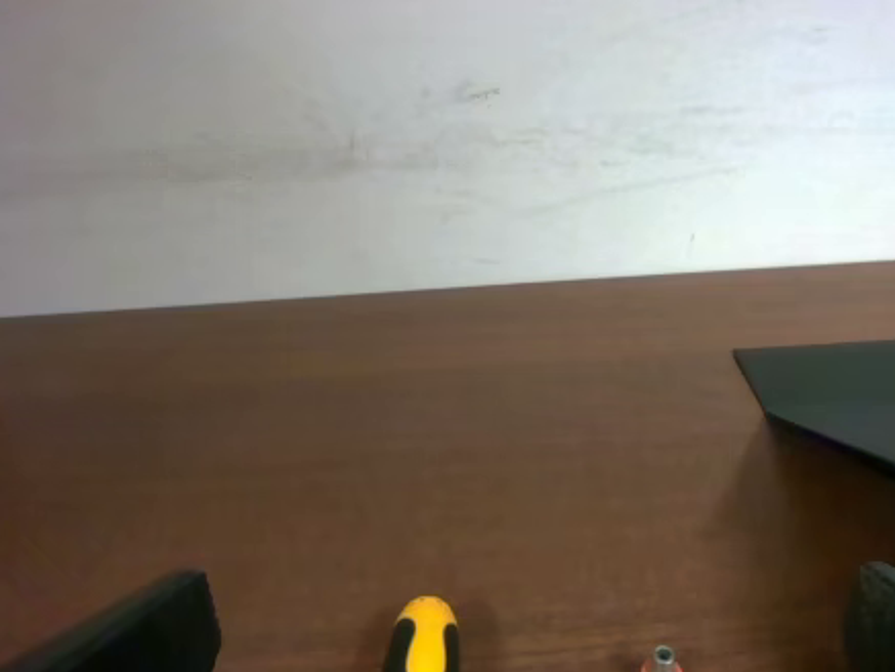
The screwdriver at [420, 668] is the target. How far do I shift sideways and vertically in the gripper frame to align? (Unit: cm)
left: 4.1cm; down: 13.6cm

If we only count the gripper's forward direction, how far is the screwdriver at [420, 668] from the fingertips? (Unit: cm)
about 10.0cm

